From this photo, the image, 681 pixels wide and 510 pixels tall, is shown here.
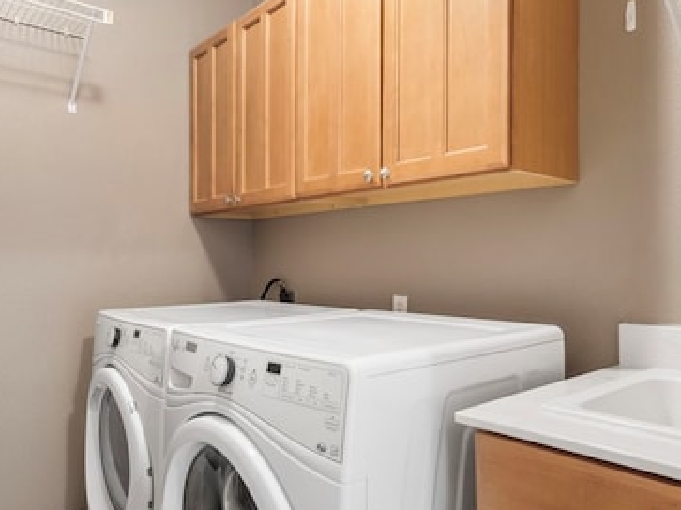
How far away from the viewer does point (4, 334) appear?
7.10ft

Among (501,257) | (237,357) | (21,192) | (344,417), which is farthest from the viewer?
(21,192)

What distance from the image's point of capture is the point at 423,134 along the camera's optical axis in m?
1.56

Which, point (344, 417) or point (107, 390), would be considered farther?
point (107, 390)

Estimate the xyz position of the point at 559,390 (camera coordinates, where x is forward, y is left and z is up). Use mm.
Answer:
(1205, -481, -299)

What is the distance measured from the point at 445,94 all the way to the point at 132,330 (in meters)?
1.16

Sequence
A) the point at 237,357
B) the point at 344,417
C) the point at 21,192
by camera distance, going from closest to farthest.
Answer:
the point at 344,417 < the point at 237,357 < the point at 21,192

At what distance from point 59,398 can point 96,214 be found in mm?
774

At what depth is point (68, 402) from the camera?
2.30m

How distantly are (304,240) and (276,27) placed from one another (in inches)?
35.3

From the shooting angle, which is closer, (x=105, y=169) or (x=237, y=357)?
(x=237, y=357)

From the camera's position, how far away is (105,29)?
2.42 meters

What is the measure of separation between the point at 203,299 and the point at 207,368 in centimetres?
141

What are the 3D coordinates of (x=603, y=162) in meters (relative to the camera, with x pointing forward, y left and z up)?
(1.52, -0.72, 0.25)

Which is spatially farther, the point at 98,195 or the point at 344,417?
the point at 98,195

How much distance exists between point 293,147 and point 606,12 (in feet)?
3.44

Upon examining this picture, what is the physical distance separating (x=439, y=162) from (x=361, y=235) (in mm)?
785

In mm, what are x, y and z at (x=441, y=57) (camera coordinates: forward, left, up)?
(1514, -273, 530)

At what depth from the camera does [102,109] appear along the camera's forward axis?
7.92 ft

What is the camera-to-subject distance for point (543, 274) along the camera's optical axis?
165 centimetres

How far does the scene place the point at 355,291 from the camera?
2265mm

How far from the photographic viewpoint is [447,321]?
5.49ft

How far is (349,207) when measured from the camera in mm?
2244
